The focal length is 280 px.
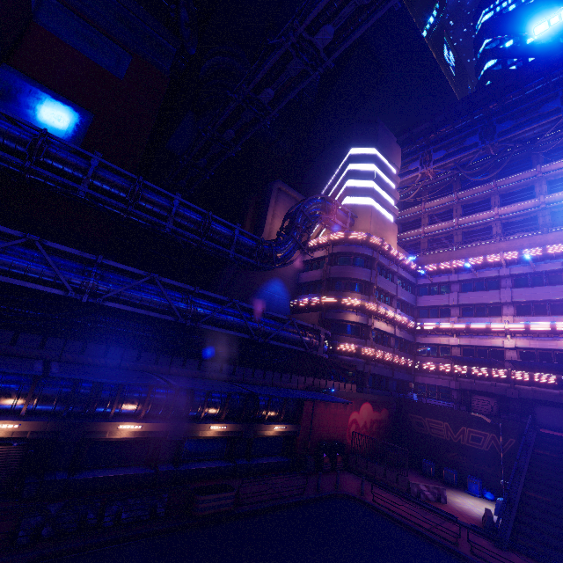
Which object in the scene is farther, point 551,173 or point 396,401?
point 551,173

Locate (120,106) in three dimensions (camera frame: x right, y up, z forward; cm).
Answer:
(-1574, 1703, 2745)

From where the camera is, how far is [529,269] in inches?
1140

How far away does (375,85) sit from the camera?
211ft

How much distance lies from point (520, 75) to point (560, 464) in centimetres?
4273

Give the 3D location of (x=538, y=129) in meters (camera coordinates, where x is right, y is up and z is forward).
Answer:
(31.54, 18.60, 34.50)

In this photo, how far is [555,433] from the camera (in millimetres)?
22438

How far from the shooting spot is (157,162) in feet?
144

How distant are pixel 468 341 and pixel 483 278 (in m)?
7.47

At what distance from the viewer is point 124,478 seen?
1423cm

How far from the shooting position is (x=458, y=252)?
117 ft

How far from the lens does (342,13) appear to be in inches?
539

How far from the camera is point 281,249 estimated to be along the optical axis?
25.8 meters

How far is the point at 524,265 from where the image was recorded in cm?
2950

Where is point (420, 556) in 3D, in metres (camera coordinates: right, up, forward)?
(6.51, -12.83, 13.14)

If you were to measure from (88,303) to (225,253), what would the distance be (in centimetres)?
1008

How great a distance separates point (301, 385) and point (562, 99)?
44.7m

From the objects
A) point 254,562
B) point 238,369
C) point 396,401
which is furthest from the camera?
point 396,401

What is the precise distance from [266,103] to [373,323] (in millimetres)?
22319

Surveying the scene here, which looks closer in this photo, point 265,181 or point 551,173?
point 551,173

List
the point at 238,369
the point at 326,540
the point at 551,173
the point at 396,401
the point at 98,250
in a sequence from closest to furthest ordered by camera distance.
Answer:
the point at 326,540, the point at 238,369, the point at 98,250, the point at 396,401, the point at 551,173

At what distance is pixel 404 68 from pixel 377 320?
60038 millimetres

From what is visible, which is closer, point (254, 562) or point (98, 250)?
point (254, 562)
